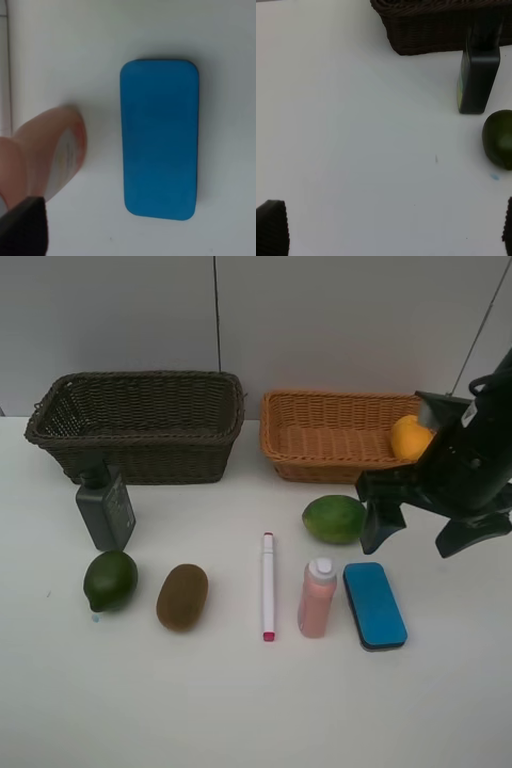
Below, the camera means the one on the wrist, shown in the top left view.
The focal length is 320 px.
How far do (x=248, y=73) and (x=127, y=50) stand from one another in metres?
0.081

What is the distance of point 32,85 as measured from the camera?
0.797 ft

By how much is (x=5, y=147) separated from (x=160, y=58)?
11.1 cm

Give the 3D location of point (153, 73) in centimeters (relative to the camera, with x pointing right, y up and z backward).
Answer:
(1.6, 3.4, -20.2)

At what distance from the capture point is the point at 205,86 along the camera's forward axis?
8.36 inches

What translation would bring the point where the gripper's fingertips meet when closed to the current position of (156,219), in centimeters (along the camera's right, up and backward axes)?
(1.2, -4.0, -12.9)

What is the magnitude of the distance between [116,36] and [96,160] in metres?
0.092

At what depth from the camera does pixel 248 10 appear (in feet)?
0.639

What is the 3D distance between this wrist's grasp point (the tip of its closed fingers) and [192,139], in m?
0.095

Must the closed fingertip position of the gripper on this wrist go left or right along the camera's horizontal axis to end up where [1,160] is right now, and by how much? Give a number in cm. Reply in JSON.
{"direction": "left", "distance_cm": 7.3}

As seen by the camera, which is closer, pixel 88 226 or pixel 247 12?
pixel 247 12

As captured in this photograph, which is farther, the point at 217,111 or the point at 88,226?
the point at 88,226

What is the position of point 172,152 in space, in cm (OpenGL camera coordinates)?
(2.9, -1.6, -21.1)

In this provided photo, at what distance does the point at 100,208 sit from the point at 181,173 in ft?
0.261

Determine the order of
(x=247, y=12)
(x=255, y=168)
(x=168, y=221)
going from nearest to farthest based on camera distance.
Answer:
(x=247, y=12) → (x=255, y=168) → (x=168, y=221)

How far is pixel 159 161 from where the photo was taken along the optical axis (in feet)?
0.706

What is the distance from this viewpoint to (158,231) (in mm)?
250

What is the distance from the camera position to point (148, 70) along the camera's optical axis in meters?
0.202

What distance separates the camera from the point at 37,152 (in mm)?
187

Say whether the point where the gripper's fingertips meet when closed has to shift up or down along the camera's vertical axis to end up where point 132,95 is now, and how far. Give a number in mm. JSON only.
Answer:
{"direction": "up", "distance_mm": 53}

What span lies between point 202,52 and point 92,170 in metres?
0.119

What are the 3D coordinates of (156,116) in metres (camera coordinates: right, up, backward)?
(0.019, 0.007, -0.208)

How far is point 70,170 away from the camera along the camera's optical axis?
228 millimetres

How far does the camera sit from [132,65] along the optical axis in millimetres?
204

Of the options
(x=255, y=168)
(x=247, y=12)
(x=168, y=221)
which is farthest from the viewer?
(x=168, y=221)

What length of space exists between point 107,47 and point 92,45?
0.036 ft

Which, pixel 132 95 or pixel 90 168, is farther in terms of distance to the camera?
pixel 90 168
